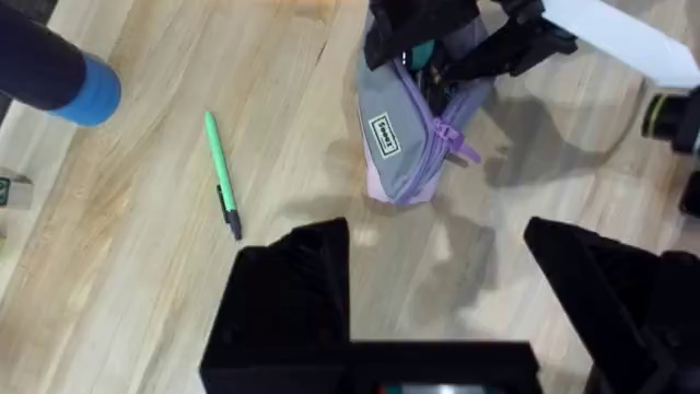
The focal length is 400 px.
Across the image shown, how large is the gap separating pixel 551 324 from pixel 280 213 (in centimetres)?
30.4

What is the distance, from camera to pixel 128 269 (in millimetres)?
435

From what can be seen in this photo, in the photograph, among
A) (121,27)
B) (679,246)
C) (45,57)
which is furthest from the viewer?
(121,27)

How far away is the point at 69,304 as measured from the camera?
435mm

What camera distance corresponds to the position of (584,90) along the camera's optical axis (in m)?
0.426

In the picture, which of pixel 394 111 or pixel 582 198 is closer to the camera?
pixel 394 111

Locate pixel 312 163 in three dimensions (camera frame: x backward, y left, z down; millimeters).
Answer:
(-434, 38, -41)

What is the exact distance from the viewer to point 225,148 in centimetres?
44.1

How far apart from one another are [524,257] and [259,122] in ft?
1.044

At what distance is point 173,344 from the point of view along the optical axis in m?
0.425

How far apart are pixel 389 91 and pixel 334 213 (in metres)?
0.144

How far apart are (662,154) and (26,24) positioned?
61.4cm

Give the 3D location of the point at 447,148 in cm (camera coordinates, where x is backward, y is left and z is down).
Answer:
(-35.4, -9.0, -4.7)

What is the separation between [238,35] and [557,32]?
0.331 meters

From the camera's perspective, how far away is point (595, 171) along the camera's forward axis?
418mm

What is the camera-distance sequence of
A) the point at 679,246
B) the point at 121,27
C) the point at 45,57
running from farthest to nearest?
1. the point at 121,27
2. the point at 679,246
3. the point at 45,57

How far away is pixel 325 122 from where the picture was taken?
438mm

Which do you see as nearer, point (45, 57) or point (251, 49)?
point (45, 57)

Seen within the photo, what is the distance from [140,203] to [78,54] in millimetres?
159

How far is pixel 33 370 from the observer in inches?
16.95

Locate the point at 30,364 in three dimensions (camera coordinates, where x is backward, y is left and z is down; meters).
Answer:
(-0.431, 0.343, 0.177)

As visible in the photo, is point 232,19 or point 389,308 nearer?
point 389,308

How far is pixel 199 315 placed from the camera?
426 mm
